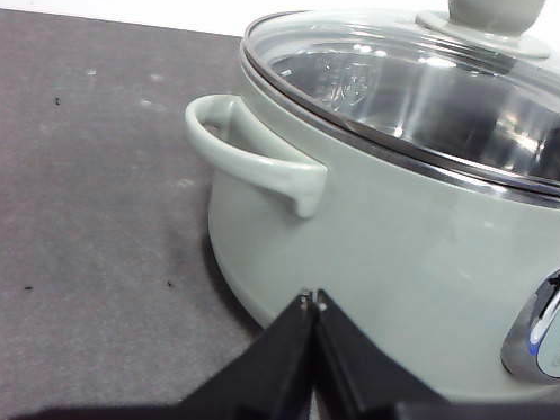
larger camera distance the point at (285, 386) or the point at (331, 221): the point at (331, 221)
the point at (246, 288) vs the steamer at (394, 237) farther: the point at (246, 288)
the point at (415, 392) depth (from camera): 8.2 cm
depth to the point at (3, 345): 25.4 cm
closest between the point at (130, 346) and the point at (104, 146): the point at (130, 346)
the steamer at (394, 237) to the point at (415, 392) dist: 10.6 cm
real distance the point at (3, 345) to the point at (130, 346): 5.7 cm
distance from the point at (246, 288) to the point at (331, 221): 6.2 cm
